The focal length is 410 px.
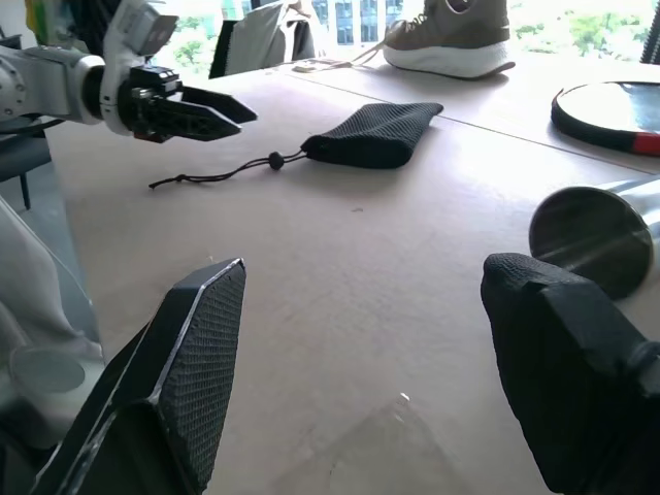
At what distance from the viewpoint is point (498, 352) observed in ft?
0.291

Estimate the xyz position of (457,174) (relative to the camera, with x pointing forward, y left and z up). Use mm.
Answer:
(367, -117, 66)

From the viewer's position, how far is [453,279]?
250mm

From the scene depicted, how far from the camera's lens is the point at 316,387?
7.59 inches

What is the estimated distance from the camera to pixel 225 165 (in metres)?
0.429

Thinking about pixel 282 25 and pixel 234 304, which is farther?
pixel 282 25

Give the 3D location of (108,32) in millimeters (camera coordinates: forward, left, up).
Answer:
(339, 180, 180)

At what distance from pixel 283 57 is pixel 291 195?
0.772 metres

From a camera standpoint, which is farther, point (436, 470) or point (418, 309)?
point (418, 309)

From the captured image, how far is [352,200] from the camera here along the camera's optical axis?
344 millimetres

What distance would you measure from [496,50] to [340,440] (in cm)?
62.6

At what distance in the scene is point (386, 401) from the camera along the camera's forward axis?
7.21 inches

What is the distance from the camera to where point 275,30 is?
3.175 ft

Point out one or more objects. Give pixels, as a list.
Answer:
- cup [593, 238]

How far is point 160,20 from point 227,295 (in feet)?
1.100

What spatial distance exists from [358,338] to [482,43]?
0.579m

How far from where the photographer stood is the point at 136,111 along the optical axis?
0.356 metres
